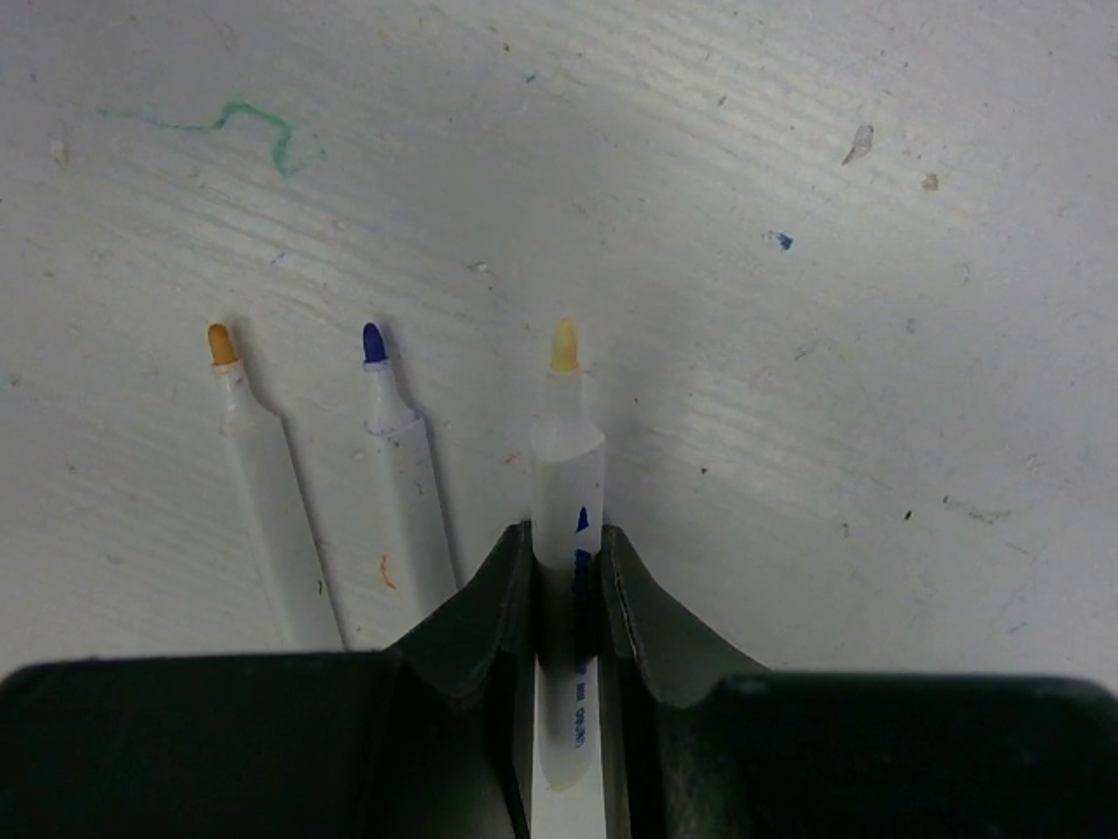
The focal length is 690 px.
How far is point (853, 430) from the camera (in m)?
0.140
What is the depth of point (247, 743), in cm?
3.6
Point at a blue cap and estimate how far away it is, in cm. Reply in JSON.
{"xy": [374, 341], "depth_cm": 13.3}
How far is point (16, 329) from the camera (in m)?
0.137
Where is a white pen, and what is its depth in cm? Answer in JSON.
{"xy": [257, 455], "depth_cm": 14.4}
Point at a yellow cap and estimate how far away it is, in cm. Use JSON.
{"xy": [565, 341], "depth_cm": 12.8}
